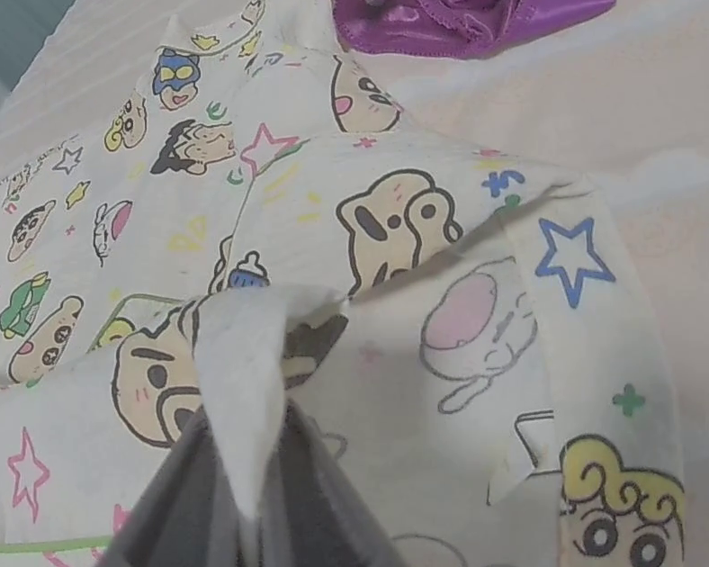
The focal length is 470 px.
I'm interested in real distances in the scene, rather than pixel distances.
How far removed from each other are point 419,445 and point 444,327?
0.036 meters

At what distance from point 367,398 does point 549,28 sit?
0.164 m

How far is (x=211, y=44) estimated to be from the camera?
290mm

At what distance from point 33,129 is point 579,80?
483 millimetres

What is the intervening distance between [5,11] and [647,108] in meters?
2.247

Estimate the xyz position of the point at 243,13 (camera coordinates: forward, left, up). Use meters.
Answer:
(0.298, 0.076, 0.197)

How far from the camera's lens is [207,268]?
0.615ft

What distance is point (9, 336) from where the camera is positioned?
23.5cm

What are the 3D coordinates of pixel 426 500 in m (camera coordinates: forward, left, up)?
(0.124, -0.020, -0.057)

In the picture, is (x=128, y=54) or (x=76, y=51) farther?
(x=76, y=51)

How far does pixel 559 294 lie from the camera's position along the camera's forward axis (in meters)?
0.133

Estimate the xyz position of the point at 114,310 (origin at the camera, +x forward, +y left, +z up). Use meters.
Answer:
(0.179, 0.097, -0.015)

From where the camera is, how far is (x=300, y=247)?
159 mm

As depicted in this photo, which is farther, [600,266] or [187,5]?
[187,5]

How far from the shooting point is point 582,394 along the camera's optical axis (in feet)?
0.398

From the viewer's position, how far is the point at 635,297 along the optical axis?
0.120m

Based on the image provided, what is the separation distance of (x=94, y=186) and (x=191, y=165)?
95 millimetres

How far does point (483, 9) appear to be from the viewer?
0.192 meters

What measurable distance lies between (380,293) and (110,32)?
50.1cm

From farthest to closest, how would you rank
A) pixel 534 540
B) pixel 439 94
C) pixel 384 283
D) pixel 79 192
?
pixel 79 192 > pixel 439 94 > pixel 384 283 > pixel 534 540

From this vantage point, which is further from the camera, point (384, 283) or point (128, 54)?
point (128, 54)

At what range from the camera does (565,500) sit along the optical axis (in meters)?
0.113

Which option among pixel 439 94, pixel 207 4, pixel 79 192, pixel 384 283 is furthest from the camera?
pixel 207 4
